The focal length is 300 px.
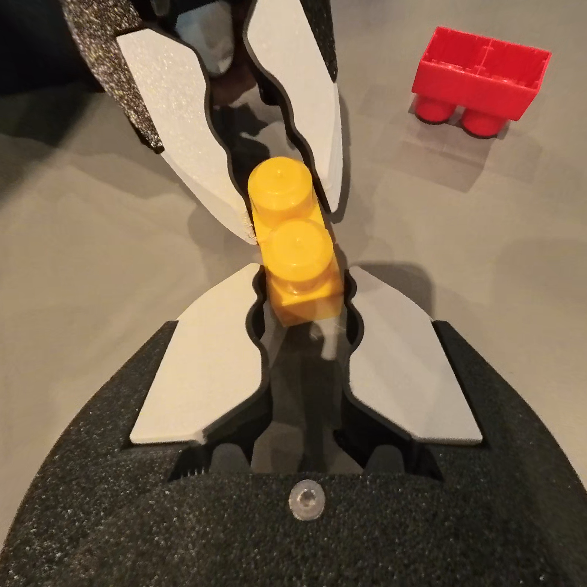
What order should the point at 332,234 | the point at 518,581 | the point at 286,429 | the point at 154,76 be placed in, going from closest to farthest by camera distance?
the point at 518,581, the point at 154,76, the point at 286,429, the point at 332,234

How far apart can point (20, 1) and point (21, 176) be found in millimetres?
105

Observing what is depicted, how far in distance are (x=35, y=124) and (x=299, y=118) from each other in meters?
0.22

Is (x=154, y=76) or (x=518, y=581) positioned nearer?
(x=518, y=581)

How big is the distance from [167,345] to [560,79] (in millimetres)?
296

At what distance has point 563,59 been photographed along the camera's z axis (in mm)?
205

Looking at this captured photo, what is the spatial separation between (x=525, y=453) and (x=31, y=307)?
231 millimetres

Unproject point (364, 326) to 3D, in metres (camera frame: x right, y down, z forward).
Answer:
(0.022, 0.010, 0.090)

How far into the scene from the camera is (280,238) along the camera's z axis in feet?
0.37

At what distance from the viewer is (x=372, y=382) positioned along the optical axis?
0.238 ft

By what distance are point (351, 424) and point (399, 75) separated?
24.4cm

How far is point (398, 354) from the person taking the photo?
0.262ft

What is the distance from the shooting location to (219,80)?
0.17 metres

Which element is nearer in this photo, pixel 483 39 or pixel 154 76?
pixel 154 76

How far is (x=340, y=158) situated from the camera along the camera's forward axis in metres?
0.15

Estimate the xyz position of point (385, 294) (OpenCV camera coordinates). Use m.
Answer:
(0.032, 0.001, 0.104)

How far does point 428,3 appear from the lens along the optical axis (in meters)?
0.24

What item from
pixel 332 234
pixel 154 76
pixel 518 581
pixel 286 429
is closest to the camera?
pixel 518 581

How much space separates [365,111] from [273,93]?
0.10 m

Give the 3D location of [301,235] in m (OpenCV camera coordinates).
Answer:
(0.004, -0.021, 0.112)

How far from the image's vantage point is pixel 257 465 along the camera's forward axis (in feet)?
0.46

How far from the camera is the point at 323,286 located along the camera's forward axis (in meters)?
0.13
